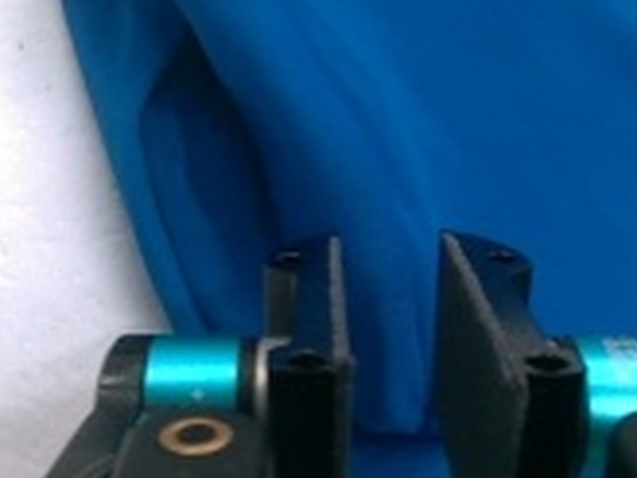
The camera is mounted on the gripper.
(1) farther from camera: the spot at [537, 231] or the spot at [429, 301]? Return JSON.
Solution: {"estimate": "spot at [537, 231]"}
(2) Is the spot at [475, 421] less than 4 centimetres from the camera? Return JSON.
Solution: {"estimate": false}
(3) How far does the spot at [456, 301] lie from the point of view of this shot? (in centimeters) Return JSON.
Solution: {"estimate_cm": 9.7}
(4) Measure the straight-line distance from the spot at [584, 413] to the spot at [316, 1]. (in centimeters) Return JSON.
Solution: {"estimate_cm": 8.4}
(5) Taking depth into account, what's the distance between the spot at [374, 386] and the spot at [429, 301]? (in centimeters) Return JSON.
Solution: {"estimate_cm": 1.6}
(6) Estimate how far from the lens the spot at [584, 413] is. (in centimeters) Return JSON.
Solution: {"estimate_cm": 7.9}
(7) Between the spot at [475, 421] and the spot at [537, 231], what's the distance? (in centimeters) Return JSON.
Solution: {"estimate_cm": 6.3}
